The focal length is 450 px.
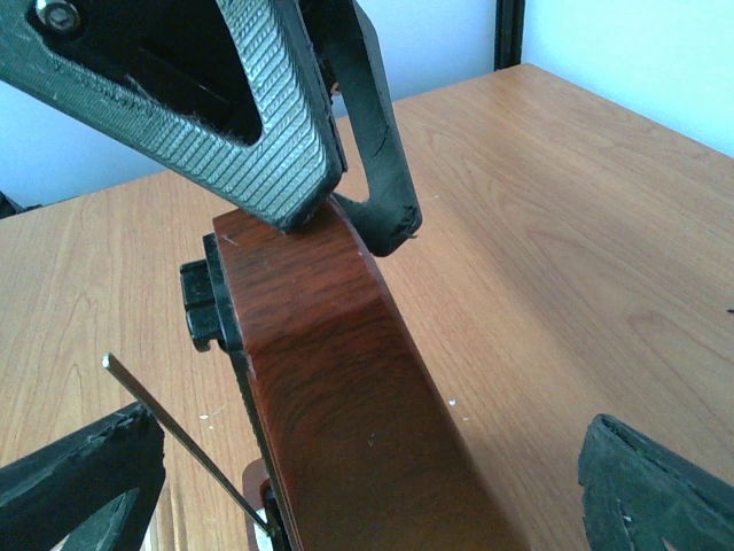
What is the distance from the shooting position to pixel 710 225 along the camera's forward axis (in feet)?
1.12

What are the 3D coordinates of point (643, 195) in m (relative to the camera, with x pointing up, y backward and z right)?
(0.066, -0.379, 0.237)

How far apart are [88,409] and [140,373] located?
3.8 cm

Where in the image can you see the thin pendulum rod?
(184, 443)

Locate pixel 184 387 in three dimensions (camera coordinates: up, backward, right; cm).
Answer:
(-7.8, -30.6, -12.5)

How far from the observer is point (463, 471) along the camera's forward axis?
10.4cm

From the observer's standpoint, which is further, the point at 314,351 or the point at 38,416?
the point at 38,416

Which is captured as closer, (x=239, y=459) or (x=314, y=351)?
(x=314, y=351)

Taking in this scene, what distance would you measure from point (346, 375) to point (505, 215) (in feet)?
1.12

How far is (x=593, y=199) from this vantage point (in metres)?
0.39

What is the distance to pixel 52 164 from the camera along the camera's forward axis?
571 mm

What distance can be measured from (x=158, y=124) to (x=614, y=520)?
0.11 metres

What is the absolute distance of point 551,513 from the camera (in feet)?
0.71

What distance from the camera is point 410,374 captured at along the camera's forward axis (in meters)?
0.08

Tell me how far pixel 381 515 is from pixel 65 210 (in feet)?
1.82

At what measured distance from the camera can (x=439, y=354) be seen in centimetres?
29.5

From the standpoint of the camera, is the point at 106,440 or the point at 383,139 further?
the point at 383,139

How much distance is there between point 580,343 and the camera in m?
0.28
